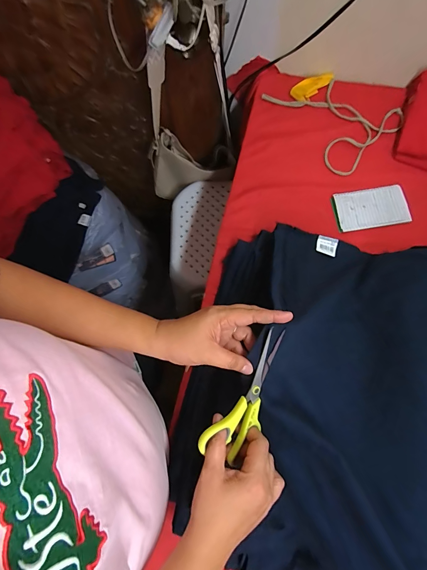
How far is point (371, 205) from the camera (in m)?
0.607
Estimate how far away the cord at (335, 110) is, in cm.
67.7
